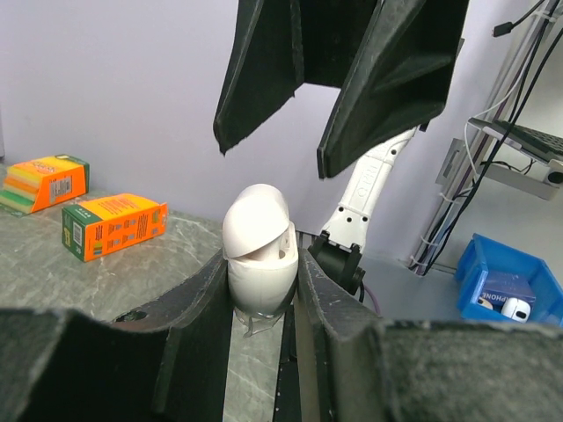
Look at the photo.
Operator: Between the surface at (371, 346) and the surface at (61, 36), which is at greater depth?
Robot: The surface at (61, 36)
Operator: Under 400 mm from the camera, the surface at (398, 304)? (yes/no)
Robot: No
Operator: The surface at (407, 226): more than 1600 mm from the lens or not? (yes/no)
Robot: No
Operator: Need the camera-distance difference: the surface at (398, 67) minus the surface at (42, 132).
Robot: Approximately -641 mm
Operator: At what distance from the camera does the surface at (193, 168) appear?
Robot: Approximately 782 mm
